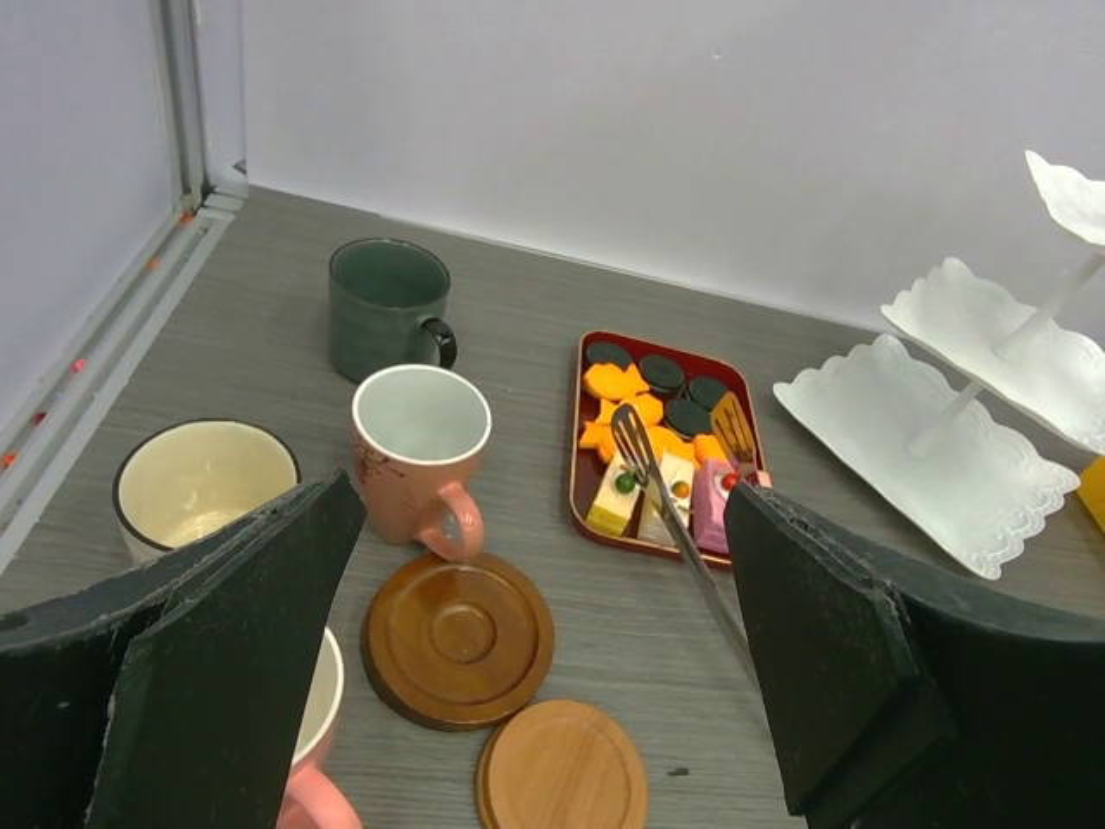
Since the tray at column 584, row 465 won't move, the cream mug at column 201, row 474 must go to the right in the image to meet it.
To place the dark green mug at column 389, row 285 at the tray at column 584, row 465, the robot would have to move it horizontally to the right in the image.
To reach the cream mug at column 201, row 474, the pink mug at column 420, row 415 would have to move horizontally in the image, toward the left.
the on-screen vertical direction for getting the dark green mug at column 389, row 285 to the tray at column 584, row 465 is down
